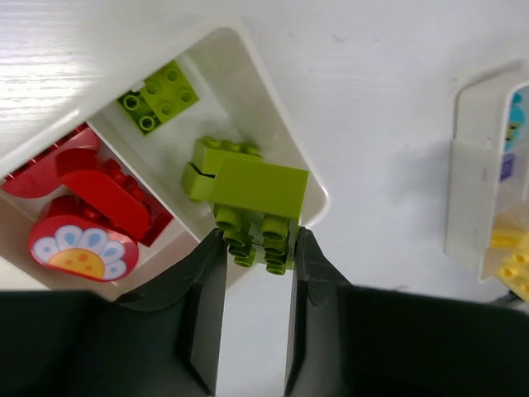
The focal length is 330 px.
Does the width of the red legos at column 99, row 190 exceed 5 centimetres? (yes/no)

No

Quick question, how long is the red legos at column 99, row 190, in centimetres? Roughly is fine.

6

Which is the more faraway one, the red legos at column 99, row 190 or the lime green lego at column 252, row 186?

red legos

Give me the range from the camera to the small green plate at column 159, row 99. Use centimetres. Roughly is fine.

22

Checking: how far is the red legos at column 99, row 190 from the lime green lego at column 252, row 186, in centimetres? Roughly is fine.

12

